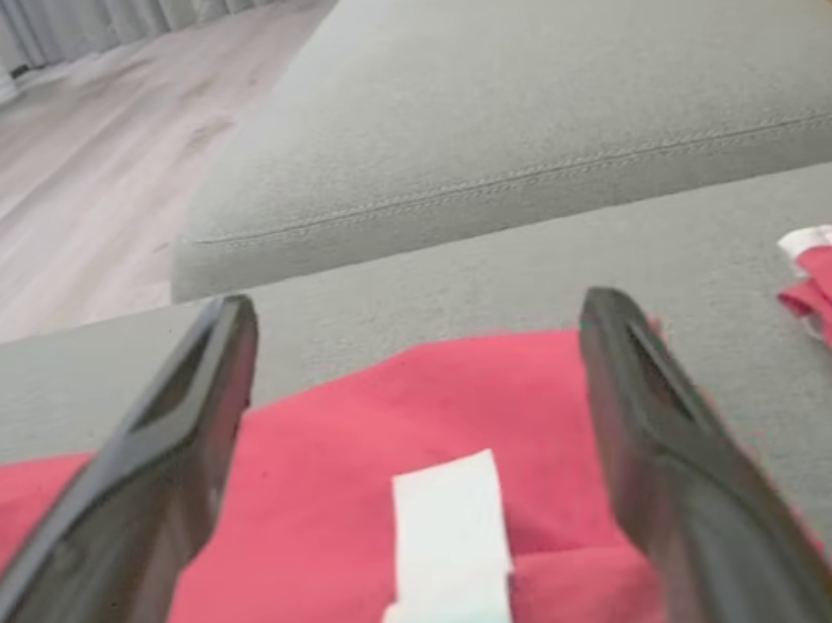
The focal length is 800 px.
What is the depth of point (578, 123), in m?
0.532
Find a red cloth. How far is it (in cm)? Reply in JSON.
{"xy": [341, 516], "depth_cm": 20.6}
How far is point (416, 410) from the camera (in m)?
0.228
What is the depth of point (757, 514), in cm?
7.0
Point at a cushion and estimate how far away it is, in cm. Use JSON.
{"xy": [581, 59], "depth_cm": 59.3}
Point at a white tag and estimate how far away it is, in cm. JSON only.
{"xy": [447, 581], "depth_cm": 16.1}
